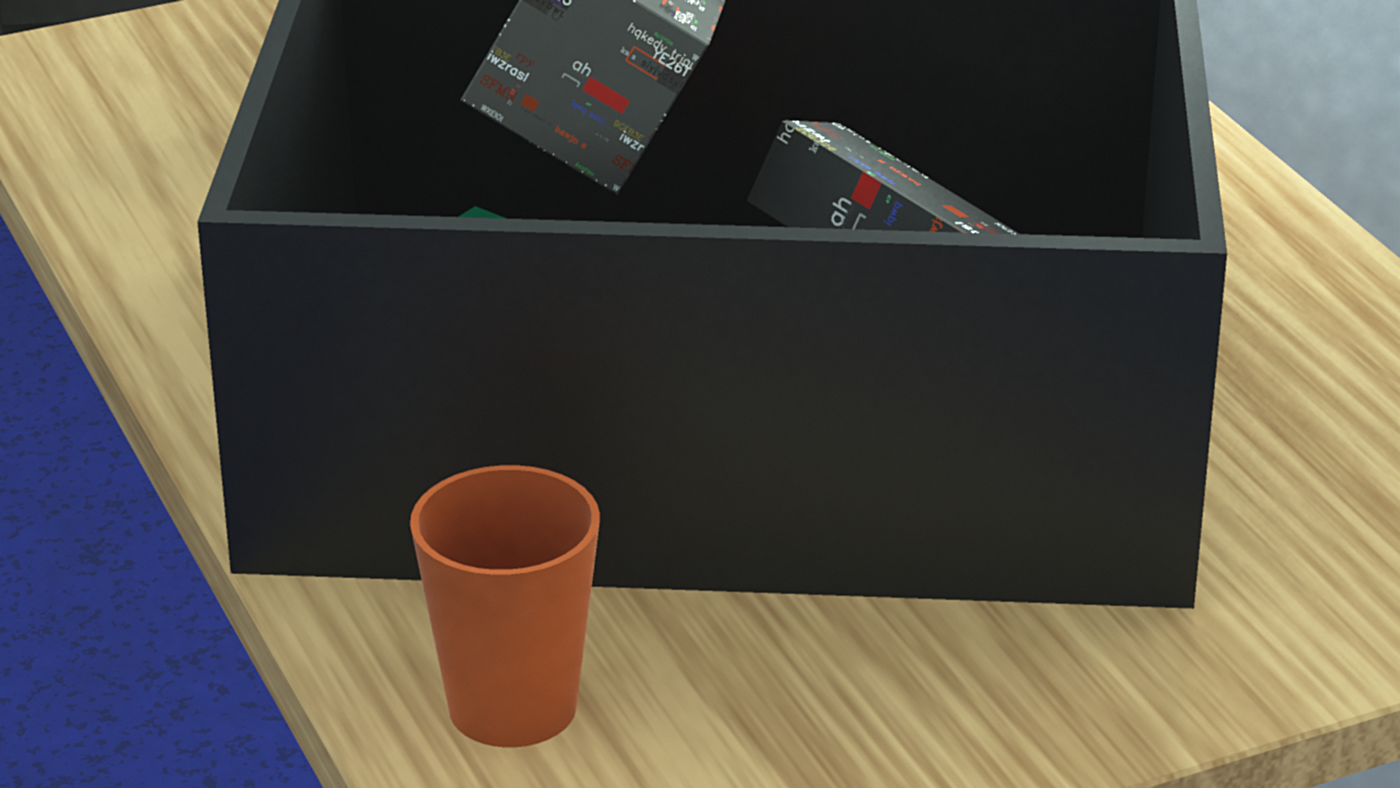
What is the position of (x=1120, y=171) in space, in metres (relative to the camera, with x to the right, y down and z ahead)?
(0.200, -0.106, 1.648)

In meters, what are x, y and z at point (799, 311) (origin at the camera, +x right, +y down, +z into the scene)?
(0.039, -0.032, 1.361)

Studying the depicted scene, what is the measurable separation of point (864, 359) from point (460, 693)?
0.21 m

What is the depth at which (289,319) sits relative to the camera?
1379mm

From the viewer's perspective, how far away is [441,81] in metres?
1.65

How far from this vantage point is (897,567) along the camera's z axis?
1.43m

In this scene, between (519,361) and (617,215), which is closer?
(519,361)

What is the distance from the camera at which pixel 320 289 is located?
1370 mm

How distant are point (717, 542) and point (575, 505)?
100 millimetres

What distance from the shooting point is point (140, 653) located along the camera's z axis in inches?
110.63

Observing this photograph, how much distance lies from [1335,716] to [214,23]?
0.79 metres

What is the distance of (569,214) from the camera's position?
168.1cm

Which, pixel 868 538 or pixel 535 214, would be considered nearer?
pixel 868 538

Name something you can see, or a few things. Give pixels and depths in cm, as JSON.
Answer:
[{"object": "cup", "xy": [508, 615], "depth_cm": 130.8}]

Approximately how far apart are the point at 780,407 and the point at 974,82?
0.30 meters

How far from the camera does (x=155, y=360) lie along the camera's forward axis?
158.8 centimetres

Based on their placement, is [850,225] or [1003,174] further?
[1003,174]

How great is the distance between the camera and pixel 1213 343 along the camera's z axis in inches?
53.42
